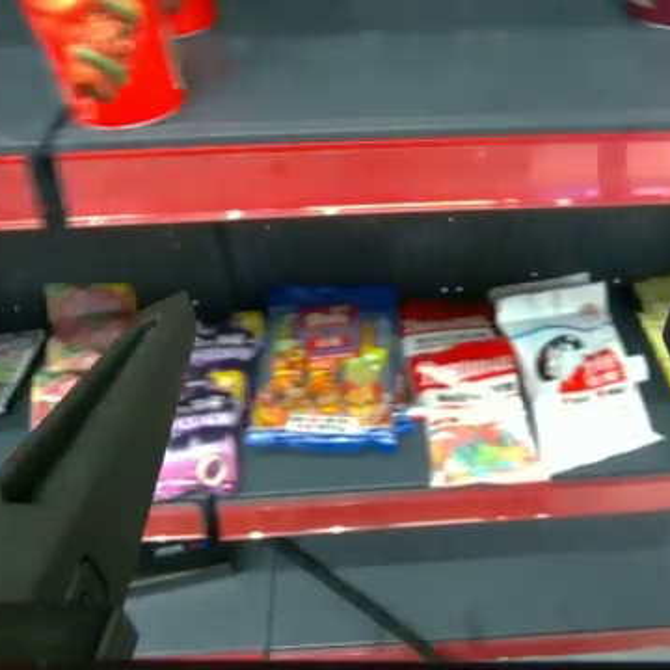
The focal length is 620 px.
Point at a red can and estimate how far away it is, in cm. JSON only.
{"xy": [101, 36], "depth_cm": 30.7}
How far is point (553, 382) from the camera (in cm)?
68.2
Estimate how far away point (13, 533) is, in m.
0.073
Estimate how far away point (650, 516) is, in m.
1.038
